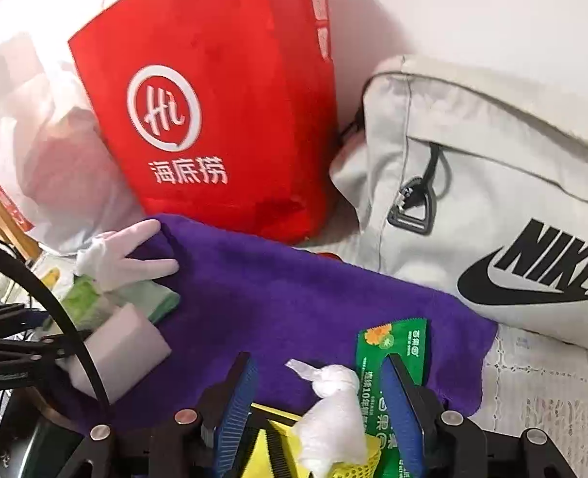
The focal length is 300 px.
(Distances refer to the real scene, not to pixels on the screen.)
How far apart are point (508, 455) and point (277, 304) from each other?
8.21 inches

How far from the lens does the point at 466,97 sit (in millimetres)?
156

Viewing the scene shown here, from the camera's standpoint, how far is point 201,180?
267 mm

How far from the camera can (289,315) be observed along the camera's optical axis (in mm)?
236

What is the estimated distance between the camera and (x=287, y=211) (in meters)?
0.26

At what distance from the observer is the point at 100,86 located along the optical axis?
220 millimetres

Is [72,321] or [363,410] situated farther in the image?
[72,321]

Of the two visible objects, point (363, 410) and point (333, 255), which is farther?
point (333, 255)

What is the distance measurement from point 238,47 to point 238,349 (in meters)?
0.22

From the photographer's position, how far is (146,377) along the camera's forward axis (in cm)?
20.8

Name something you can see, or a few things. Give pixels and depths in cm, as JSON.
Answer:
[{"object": "sponge", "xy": [124, 352], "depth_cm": 18.0}, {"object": "backpack", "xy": [522, 206], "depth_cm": 14.9}, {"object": "tote bag", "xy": [216, 119], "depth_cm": 21.5}, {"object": "towel", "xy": [294, 293], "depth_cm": 24.7}, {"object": "green sachet", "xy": [403, 342], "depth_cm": 18.0}]

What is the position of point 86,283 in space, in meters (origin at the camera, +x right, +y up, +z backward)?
(-0.197, -0.033, -0.229)

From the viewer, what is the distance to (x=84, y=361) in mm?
156

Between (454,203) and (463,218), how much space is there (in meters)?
0.01

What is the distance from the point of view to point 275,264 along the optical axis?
0.25 metres

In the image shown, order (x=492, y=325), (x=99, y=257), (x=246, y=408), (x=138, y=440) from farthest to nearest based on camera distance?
(x=99, y=257), (x=492, y=325), (x=246, y=408), (x=138, y=440)

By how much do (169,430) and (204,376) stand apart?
0.517 ft

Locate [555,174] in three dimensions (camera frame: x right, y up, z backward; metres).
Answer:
(0.167, 0.051, -0.136)
